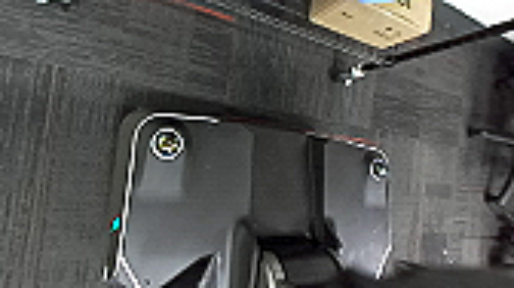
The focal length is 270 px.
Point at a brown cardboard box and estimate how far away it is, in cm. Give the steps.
Pixel: (371, 16)
Edges: (322, 24), (429, 24)
Apparent size = 429 − 322 = 107 px
Actual size ≈ 26.4 cm
Distance = focal length × actual size / apparent size = 270 × 26.4 / 107 = 66.6 cm
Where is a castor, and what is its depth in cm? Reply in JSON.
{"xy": [347, 72], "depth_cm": 95.4}
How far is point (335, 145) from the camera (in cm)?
66.9
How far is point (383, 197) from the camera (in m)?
0.725
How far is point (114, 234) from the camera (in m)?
0.460
